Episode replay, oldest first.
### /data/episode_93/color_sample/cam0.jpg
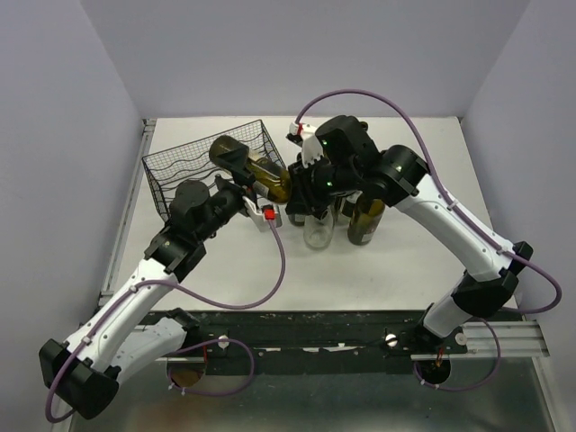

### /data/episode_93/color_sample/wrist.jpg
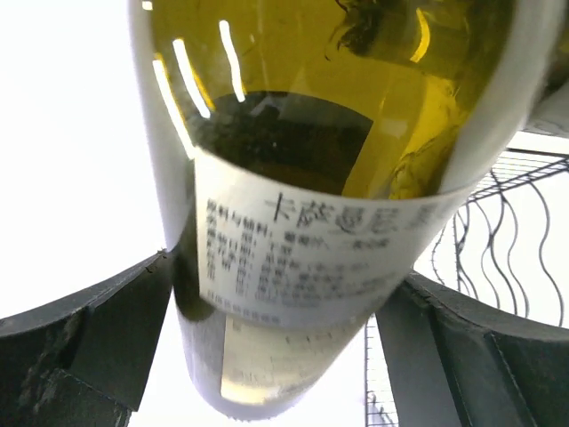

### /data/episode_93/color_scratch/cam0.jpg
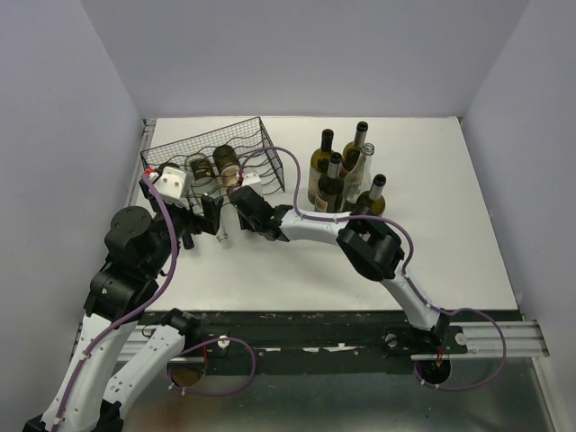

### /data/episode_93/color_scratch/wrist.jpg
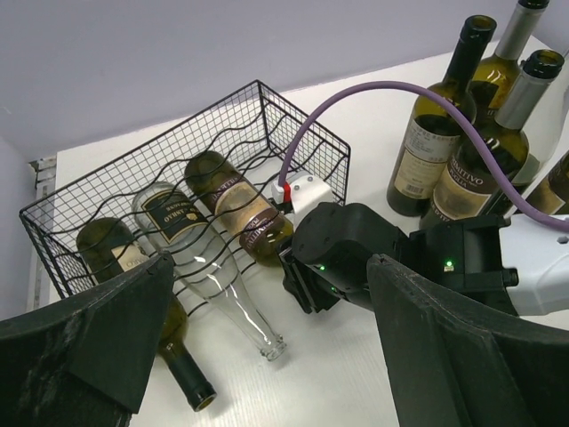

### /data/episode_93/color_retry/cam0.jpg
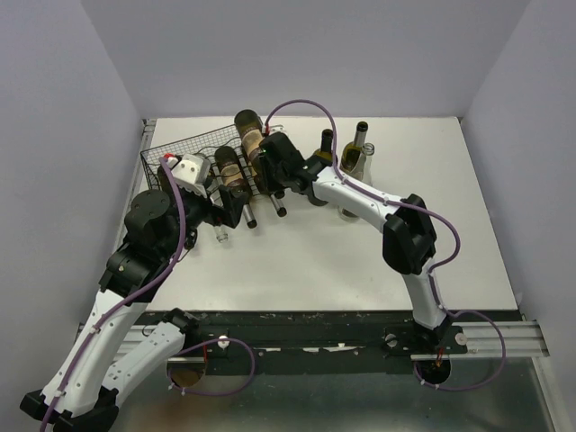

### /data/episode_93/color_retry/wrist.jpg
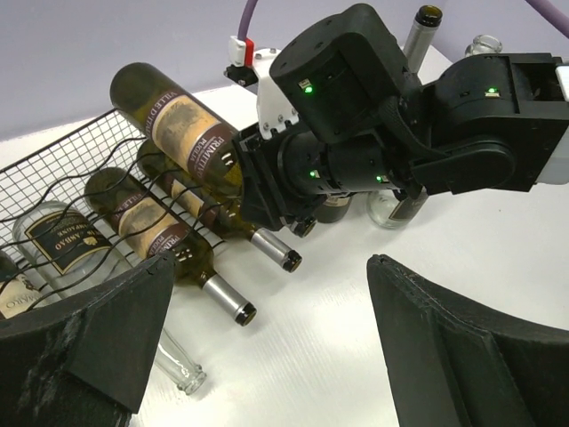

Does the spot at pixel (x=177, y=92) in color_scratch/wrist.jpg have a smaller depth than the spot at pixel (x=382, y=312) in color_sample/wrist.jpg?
no

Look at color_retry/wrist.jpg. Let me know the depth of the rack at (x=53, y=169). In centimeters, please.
56.8cm

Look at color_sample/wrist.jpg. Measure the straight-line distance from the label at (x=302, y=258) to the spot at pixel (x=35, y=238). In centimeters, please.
64.1cm

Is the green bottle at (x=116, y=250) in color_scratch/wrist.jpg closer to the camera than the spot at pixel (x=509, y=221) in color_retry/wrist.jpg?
yes

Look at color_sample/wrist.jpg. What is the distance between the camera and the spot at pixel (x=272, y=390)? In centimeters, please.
12.8cm

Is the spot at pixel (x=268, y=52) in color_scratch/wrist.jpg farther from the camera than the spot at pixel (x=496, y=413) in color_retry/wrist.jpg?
yes

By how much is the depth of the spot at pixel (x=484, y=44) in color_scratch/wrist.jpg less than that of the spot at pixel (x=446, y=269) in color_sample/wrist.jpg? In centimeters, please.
17.5cm

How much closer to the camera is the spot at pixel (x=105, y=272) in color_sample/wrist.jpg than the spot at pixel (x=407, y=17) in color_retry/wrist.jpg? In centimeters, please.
23.3cm

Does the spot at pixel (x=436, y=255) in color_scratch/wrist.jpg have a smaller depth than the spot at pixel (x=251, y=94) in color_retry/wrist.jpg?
yes

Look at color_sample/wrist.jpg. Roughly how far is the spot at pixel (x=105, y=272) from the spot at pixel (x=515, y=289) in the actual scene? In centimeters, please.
60.7cm

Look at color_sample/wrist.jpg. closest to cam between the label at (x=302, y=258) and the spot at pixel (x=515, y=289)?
the label at (x=302, y=258)

